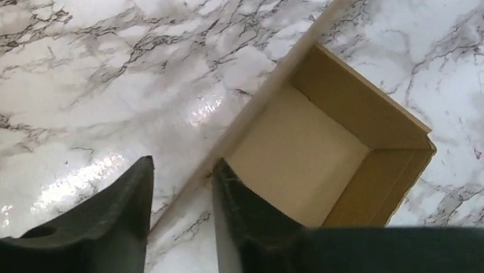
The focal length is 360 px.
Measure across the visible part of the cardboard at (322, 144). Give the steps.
Actual size ≈ 11.1 cm
Opposite edges: (267, 103), (399, 201)
Size in pixels = √((399 - 267)² + (201 - 103)²) = 164 px
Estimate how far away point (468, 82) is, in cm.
31.1
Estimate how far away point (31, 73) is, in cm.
25.8
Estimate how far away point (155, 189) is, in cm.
25.6
